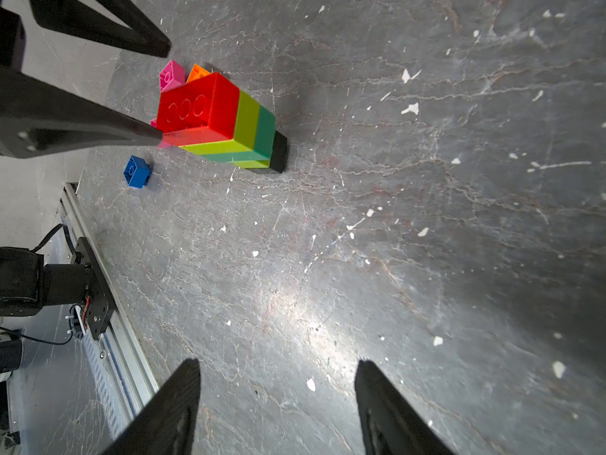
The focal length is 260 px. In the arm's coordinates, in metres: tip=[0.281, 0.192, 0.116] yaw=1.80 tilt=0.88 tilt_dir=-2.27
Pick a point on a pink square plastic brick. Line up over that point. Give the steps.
Pink square plastic brick: at (174, 73)
Spot straight below the gripper: (374, 328)
Error right in the image ≈ -0.236 m
Error up in the image ≈ 0.276 m
Image right, in the arm's axes = (cos(yaw), sin(yaw)) = (cos(1.80), sin(1.80)) = (-0.227, 0.974)
Image up, in the arm's axes = (-sin(yaw), cos(yaw)) = (-0.974, -0.227)
Move = error right × image right + error up × image up = -0.236 × (-0.227, 0.974) + 0.276 × (-0.974, -0.227) = (-0.215, -0.293) m
Target = tip + move = (0.281, 0.192) + (-0.215, -0.293) = (0.066, -0.101) m
Distance to move = √((-0.215)² + (-0.293)²) = 0.363 m
Already lined up (within 0.02 m)? 0.363 ≥ 0.02, so no
